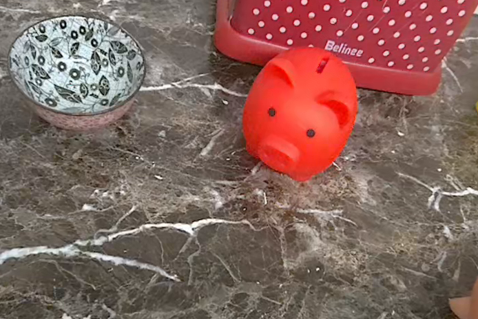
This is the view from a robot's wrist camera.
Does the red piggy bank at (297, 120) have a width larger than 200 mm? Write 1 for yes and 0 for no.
0
